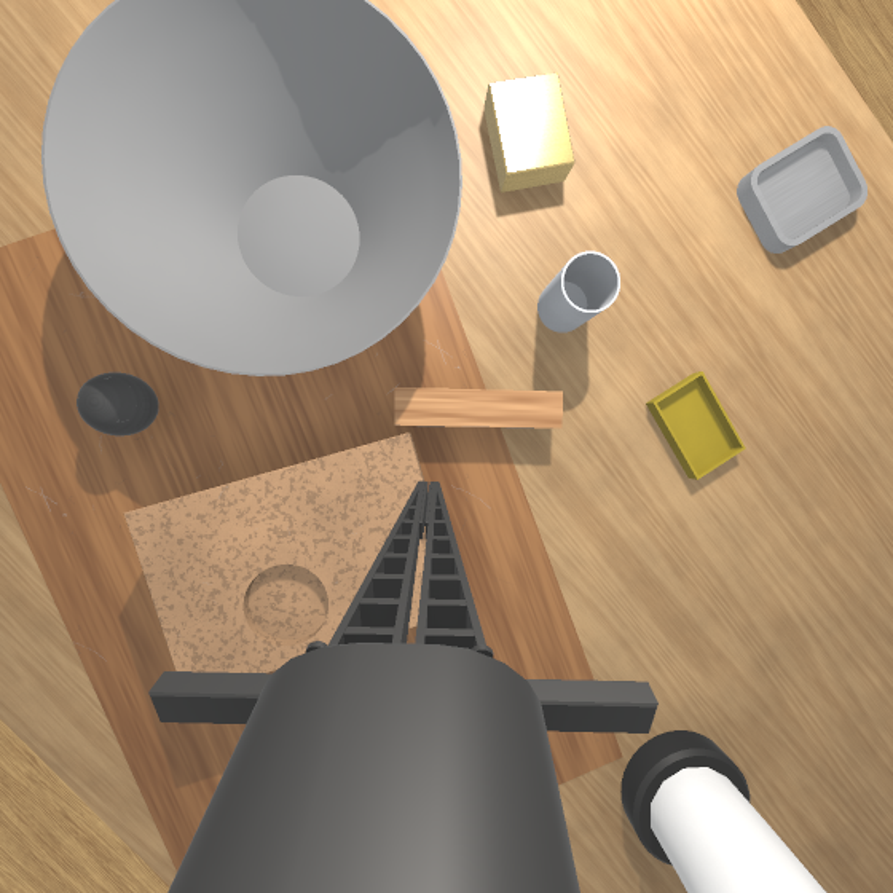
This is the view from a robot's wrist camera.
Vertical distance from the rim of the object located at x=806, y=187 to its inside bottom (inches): 0.3
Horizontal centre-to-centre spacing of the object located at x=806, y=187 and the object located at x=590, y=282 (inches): 7.7
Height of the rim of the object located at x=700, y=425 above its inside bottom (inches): 0.3
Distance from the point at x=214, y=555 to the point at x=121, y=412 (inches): 4.1
